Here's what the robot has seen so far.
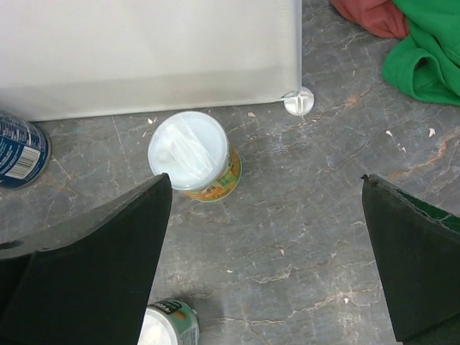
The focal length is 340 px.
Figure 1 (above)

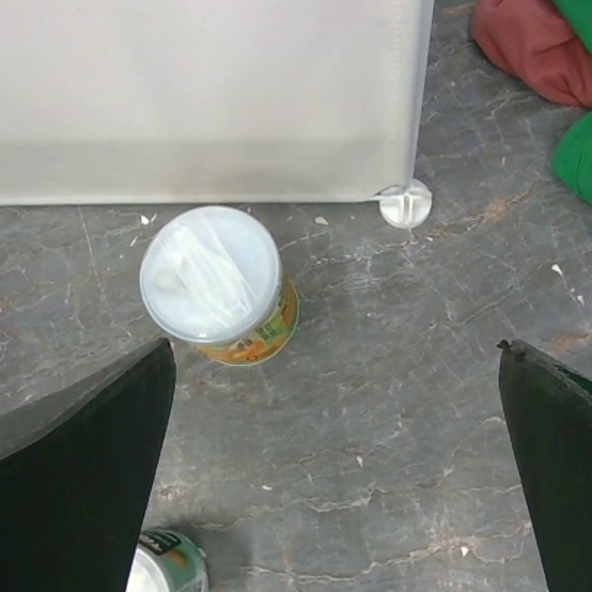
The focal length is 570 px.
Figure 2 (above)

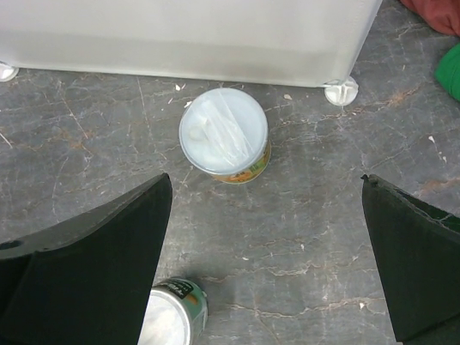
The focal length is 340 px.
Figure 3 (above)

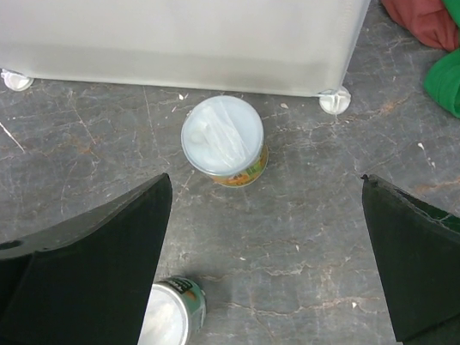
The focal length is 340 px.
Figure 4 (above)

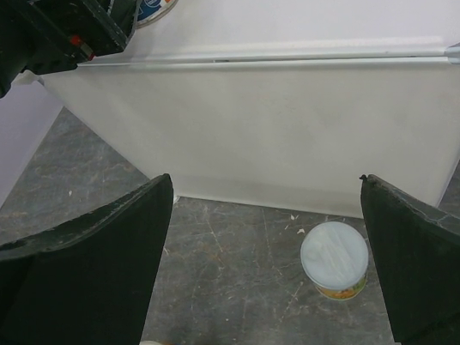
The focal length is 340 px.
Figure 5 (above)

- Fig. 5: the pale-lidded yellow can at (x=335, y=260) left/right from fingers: right by 75 millimetres
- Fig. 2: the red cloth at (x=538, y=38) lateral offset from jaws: right by 135 millimetres
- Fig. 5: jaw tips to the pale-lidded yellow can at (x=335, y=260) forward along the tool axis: 55 millimetres
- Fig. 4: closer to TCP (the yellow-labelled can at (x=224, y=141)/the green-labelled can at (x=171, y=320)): the yellow-labelled can
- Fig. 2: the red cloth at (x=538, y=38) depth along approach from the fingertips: 290 millimetres
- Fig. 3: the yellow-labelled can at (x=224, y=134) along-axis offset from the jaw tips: 103 millimetres
